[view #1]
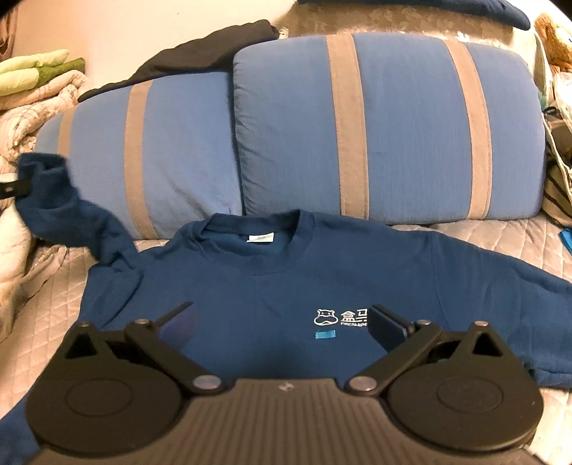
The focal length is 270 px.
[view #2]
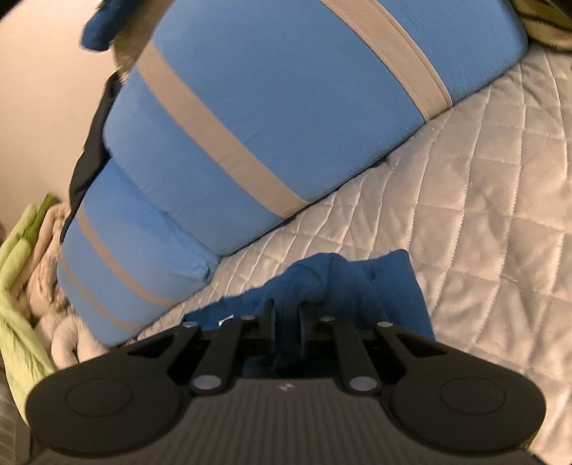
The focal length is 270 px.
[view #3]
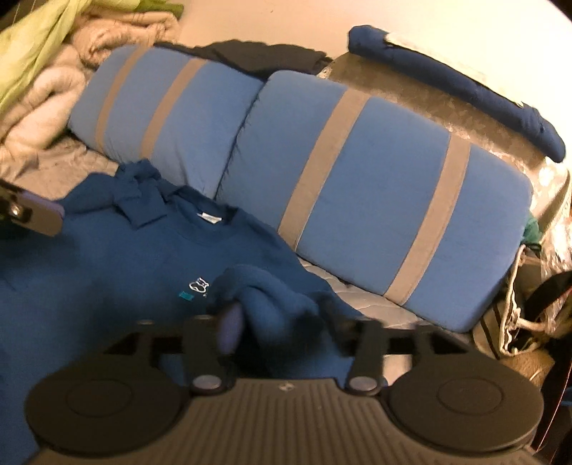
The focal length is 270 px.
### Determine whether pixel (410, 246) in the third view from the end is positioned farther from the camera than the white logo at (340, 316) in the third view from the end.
yes

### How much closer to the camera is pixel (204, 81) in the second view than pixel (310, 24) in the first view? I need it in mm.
149 mm

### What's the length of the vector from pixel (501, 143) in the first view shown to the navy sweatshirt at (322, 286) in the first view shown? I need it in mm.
381 mm

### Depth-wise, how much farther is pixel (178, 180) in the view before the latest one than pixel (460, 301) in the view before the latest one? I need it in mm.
186 mm

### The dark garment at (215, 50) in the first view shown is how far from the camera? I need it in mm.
393 mm

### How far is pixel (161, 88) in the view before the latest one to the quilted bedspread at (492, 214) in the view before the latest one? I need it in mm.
371 mm

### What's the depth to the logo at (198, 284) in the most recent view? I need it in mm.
352 mm

